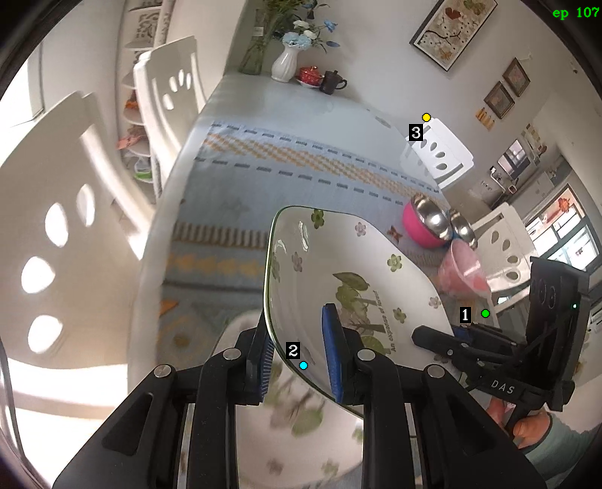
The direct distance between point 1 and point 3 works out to 42.4 inches.
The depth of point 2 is 4.1 inches.
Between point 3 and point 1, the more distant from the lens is point 3.
